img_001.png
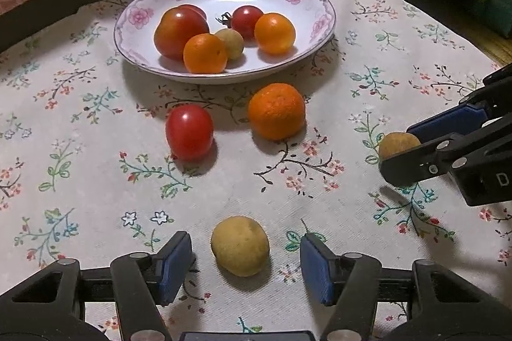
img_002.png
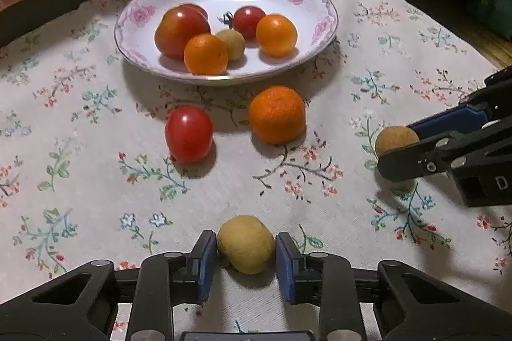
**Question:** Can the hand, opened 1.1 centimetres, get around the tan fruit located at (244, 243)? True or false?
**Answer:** False.

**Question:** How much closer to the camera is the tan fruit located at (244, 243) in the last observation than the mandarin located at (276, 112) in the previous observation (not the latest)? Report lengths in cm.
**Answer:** 5.5

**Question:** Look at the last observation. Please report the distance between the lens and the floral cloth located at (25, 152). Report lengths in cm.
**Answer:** 20.9

